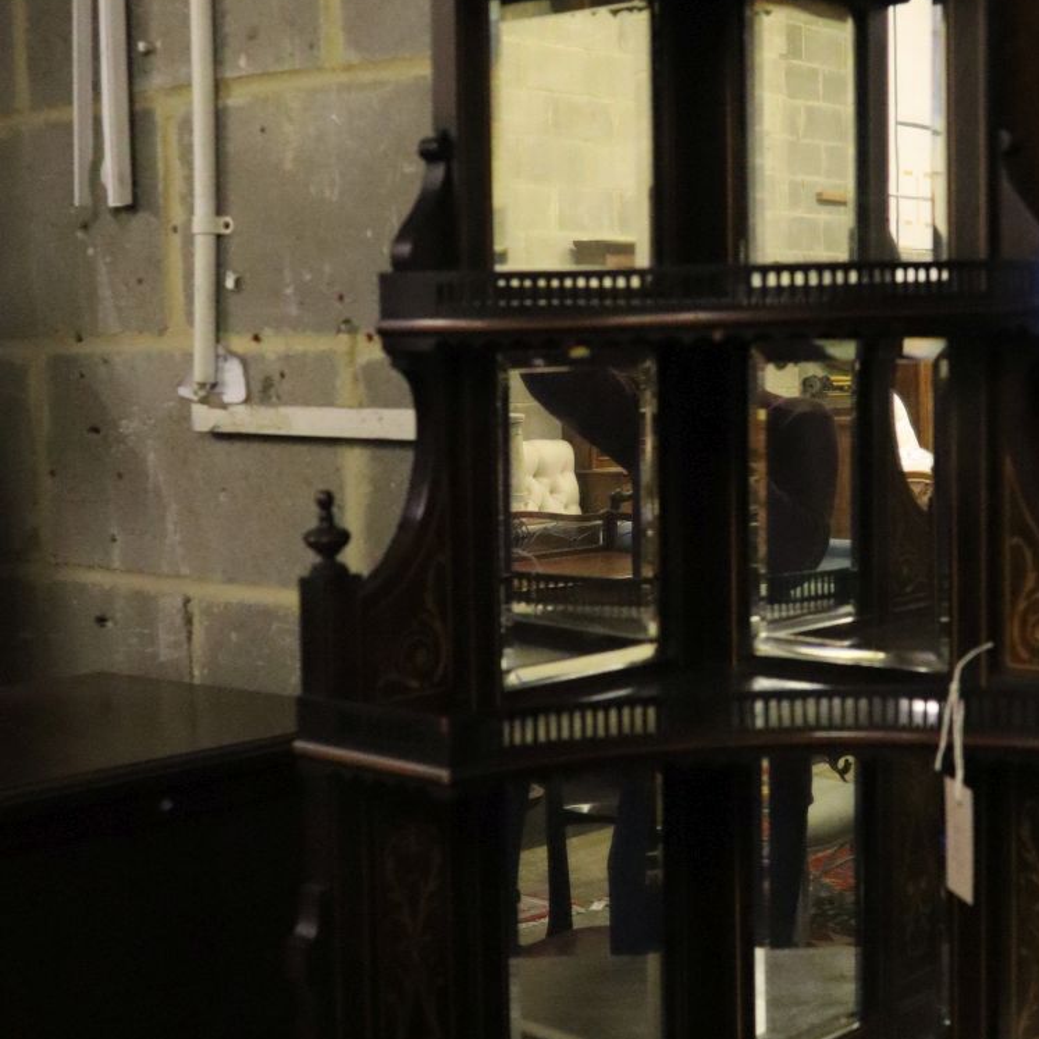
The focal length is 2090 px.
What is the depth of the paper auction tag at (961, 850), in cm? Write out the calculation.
Opposite edges: (959, 780), (959, 901)
Actual size ~ 9.4 cm
Size in pixels = 901 - 780 = 121 px
Distance from the camera = focal length * actual size / size in pixels = 2090 * 9.4 / 121 = 162.4 cm
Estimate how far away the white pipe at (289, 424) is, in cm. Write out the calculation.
Opposite edges: (191, 421), (415, 427)
Actual size ~ 25.6 cm
Size in pixels = sqrt((415 - 191)**2 + (427 - 421)**2) = 224 px
Distance from the camera = focal length * actual size / size in pixels = 2090 * 25.6 / 224 = 238.9 cm
